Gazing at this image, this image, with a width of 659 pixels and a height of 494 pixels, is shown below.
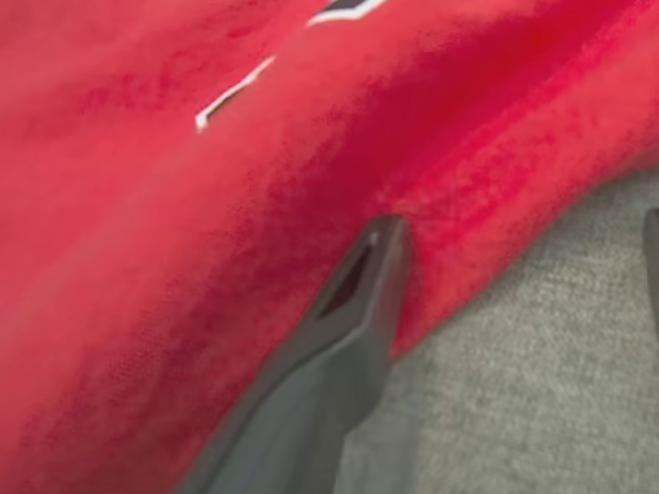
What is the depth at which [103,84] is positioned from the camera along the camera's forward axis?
158mm

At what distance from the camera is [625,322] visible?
89 mm

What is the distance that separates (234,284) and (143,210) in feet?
0.057

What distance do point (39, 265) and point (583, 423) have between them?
4.20 inches

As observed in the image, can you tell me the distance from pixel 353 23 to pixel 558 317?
0.056 metres

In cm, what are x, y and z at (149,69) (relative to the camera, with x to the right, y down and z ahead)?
(-4.0, -4.1, 15.6)

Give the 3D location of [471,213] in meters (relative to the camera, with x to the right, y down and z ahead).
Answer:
(0.023, -0.005, 0.105)

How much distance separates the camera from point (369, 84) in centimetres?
9.9

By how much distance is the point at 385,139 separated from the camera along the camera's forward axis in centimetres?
10.5

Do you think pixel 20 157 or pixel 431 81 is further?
pixel 20 157

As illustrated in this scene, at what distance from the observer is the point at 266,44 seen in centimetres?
14.9

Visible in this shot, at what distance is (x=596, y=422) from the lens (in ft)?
0.280

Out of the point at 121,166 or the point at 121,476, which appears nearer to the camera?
the point at 121,476

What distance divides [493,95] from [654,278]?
0.041 m

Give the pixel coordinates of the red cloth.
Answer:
(190, 106)

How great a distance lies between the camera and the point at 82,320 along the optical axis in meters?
0.102

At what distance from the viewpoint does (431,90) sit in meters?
0.103
